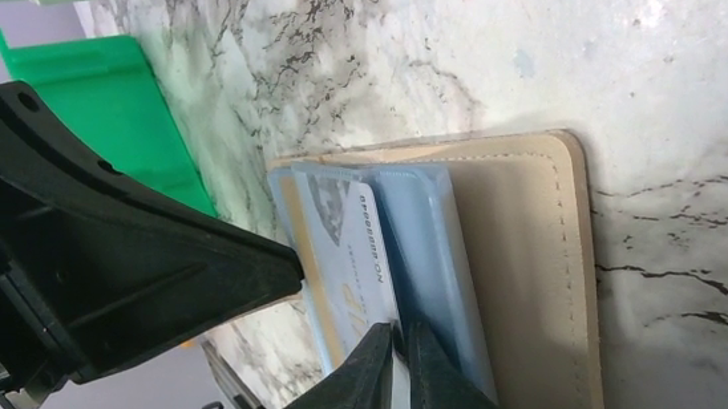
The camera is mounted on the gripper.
left shift needed to align gripper with the card holder at (521,185)?
A. Yes B. No

B

Estimate depth: the card holder at (521,185).
A. 41.6 cm B. 9.5 cm C. 19.9 cm D. 4.6 cm

B

